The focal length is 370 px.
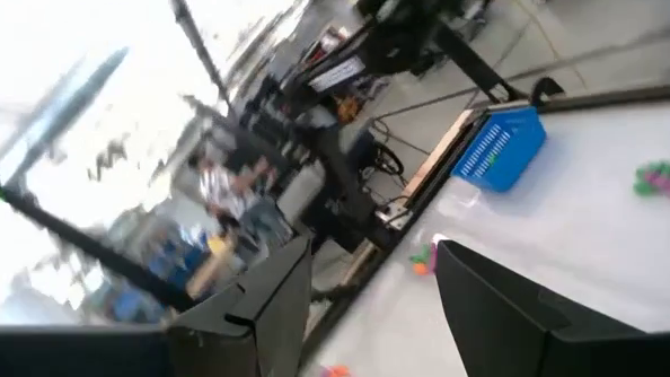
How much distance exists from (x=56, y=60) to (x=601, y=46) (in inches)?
149.09

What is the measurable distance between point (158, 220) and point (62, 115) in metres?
1.348

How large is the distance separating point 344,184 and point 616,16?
2.400m

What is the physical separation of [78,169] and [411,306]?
382.7 cm

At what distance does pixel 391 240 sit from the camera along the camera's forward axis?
0.805 m

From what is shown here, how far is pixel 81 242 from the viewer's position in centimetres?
65.1

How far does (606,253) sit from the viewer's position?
1.298 ft

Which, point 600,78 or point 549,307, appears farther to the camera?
point 600,78

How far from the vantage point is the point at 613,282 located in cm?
36.9

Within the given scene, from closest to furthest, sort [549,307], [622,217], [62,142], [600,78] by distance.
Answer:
[549,307] < [622,217] < [600,78] < [62,142]

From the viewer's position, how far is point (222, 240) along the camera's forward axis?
7.619 ft

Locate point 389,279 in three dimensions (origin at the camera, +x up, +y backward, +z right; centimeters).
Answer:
(-18.8, -75.3, 11.4)

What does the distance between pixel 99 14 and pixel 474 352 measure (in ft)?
12.053

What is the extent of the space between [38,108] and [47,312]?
1.799 metres

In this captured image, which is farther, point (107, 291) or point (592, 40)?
point (107, 291)

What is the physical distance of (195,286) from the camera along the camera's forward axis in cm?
230.6

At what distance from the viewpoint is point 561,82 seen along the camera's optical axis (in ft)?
7.124

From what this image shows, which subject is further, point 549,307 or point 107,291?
point 107,291

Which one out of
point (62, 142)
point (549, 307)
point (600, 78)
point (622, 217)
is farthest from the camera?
point (62, 142)

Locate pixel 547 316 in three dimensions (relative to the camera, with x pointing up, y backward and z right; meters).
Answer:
(-0.022, -0.060, 0.036)

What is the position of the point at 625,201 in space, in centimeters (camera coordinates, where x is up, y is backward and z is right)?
(-1.5, -41.6, 34.1)

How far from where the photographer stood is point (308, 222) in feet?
3.792

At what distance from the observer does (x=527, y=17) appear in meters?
3.221
